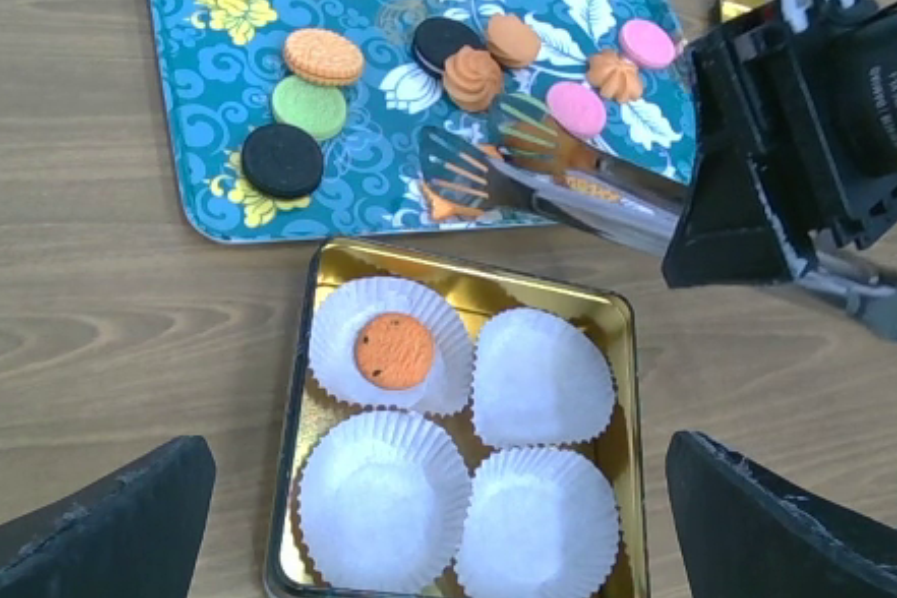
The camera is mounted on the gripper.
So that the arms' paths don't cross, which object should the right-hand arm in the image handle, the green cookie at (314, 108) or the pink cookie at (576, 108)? the pink cookie
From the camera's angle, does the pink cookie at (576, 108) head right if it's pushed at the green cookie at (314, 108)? no
